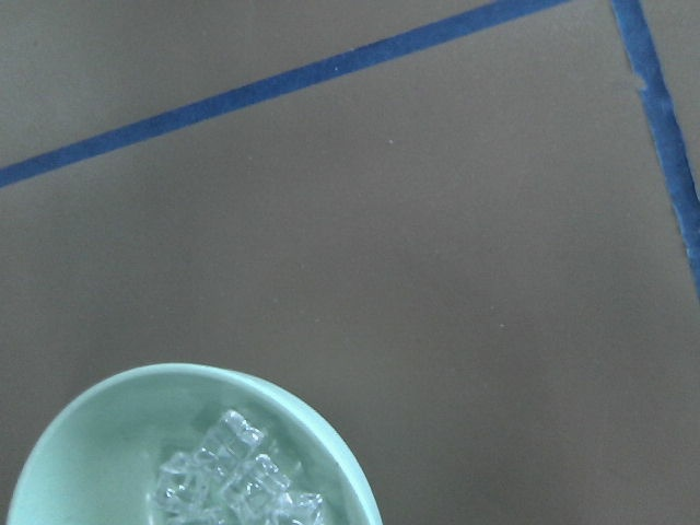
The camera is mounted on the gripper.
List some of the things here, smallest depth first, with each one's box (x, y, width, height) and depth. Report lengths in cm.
1. light green bowl: [8, 364, 374, 161], 19.7 cm
2. clear plastic cube: [220, 454, 70, 69], 20.4 cm
3. clear plastic cube: [195, 410, 70, 71], 20.7 cm
4. clear plastic cube: [155, 453, 54, 60], 21.1 cm

